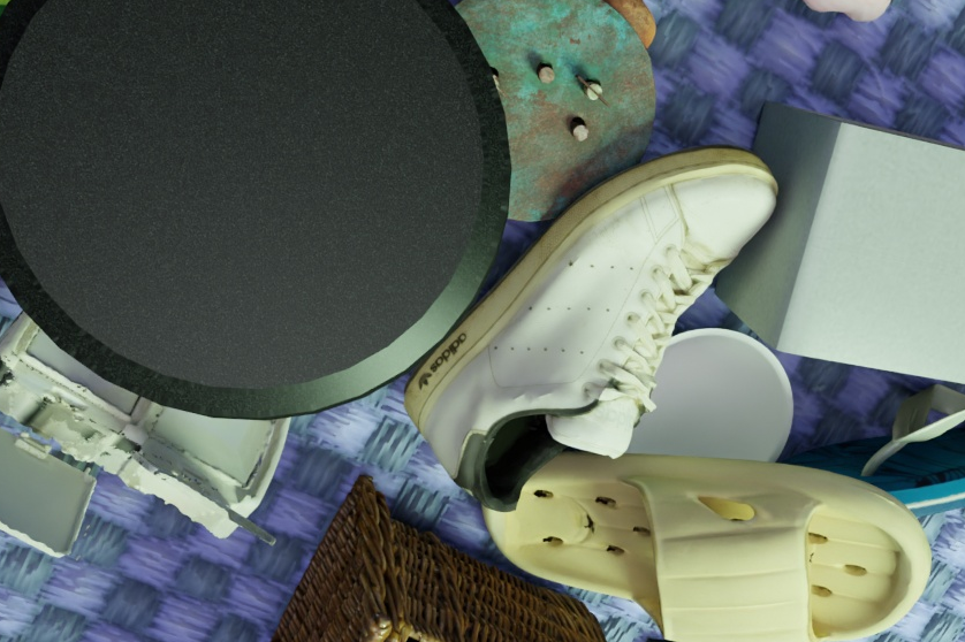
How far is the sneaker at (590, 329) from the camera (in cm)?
55.0
